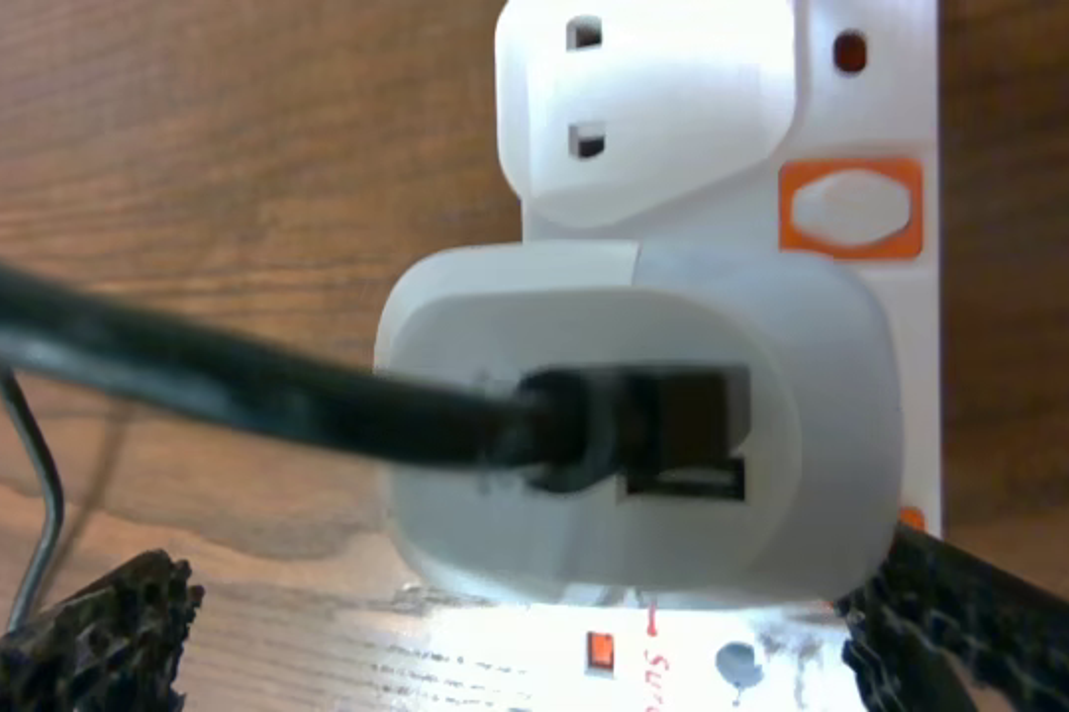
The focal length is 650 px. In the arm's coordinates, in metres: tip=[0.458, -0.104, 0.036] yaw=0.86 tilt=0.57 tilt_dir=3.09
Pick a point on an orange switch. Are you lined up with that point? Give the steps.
Orange switch: at (852, 206)
Going straight down, the gripper lands at: (477, 588)
Error right in the picture ≈ 0.052 m
Error up in the picture ≈ 0.057 m
Picture right, in the arm's axes = (cos(yaw), sin(yaw)) = (cos(0.86), sin(0.86)) = (0.652, 0.758)
Picture up, in the arm's axes = (-sin(yaw), cos(yaw)) = (-0.758, 0.652)
Move = error right × picture right + error up × picture up = 0.052 × (0.652, 0.758) + 0.057 × (-0.758, 0.652) = (-0.009, 0.077) m
New position = tip + move = (0.458, -0.104) + (-0.009, 0.077) = (0.449, -0.027) m
Length of the move = √((-0.009)² + 0.077²) = 0.078 m
Lined up (within 0.02 m)? 0.078 ≥ 0.02, so no
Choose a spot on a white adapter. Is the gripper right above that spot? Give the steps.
White adapter: at (644, 544)
Going straight down, the gripper lands at: (477, 588)
Error right in the picture ≈ 0.026 m
Error up in the picture ≈ 0.012 m
Picture right, in the arm's axes = (cos(yaw), sin(yaw)) = (cos(0.86), sin(0.86)) = (0.652, 0.758)
Picture up, in the arm's axes = (-sin(yaw), cos(yaw)) = (-0.758, 0.652)
Move = error right × picture right + error up × picture up = 0.026 × (0.652, 0.758) + 0.012 × (-0.758, 0.652) = (0.008, 0.028) m
New position = tip + move = (0.458, -0.104) + (0.008, 0.028) = (0.466, -0.076) m
Length of the move = √(0.008² + 0.028²) = 0.029 m
Lined up (within 0.02 m)? 0.029 ≥ 0.02, so no
